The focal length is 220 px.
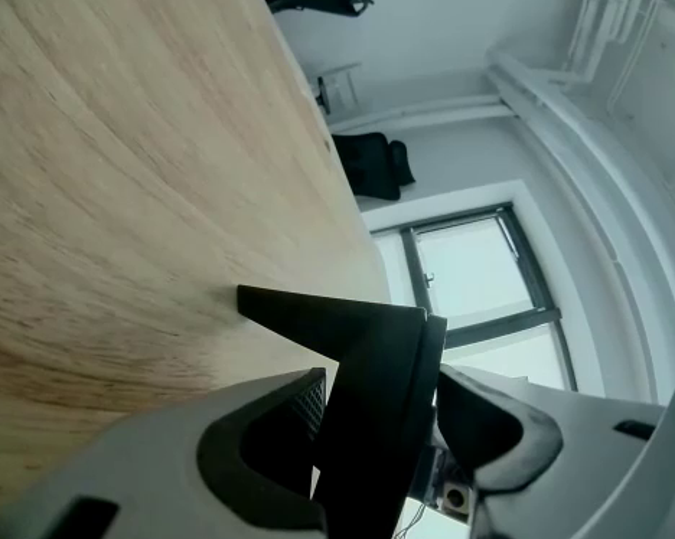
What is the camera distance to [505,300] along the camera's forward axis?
4.248 ft

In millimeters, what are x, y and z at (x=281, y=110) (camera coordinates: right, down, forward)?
(-70, -183, 219)

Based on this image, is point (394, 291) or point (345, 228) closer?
point (345, 228)

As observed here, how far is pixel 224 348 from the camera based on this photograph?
0.352 ft

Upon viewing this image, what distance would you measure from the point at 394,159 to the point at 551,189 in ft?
4.047

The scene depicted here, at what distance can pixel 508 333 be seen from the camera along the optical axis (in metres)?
1.155

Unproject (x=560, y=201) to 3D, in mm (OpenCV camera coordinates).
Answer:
(1580, -494, 1036)

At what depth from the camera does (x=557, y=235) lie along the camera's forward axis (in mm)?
993

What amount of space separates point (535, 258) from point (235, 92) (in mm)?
1924

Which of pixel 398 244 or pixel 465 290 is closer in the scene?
pixel 465 290

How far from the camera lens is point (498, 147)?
53.13 inches

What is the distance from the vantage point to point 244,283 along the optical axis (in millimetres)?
133

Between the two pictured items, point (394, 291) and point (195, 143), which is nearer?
point (195, 143)

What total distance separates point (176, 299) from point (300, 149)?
0.238 m

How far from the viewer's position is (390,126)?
153.2cm

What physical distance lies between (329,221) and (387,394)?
268mm

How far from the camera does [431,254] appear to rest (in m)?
1.635
